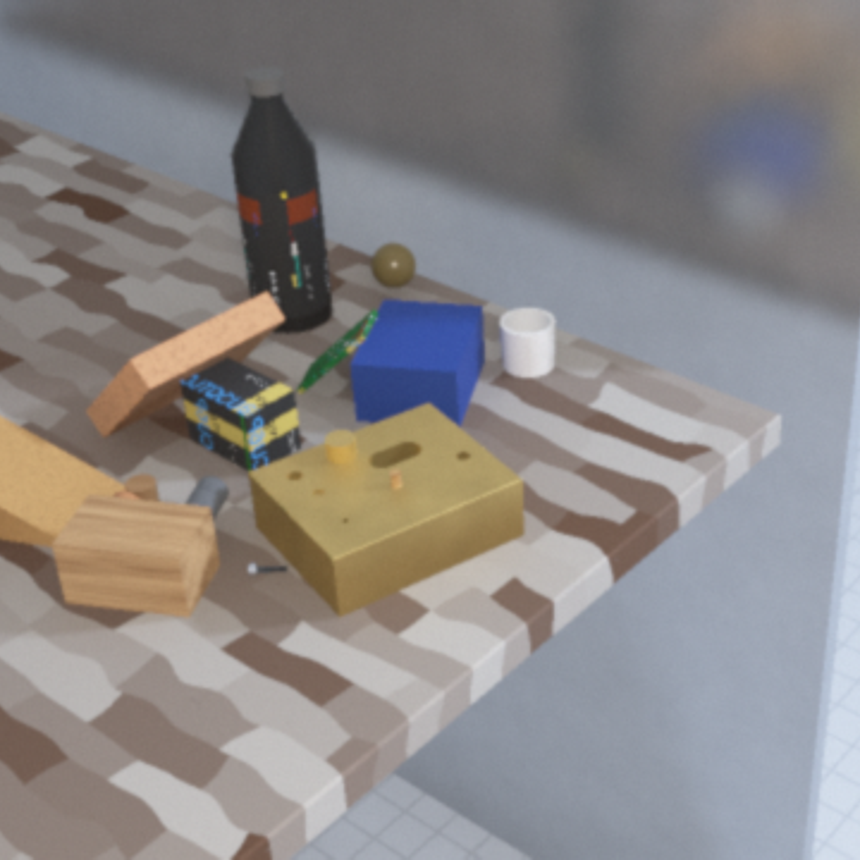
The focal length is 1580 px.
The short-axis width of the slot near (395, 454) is 2.0 centimeters.
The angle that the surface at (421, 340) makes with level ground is 0 degrees.
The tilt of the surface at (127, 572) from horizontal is 90 degrees.
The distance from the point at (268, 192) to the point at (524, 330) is 23.1 centimeters.
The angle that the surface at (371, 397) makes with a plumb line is 0 degrees.
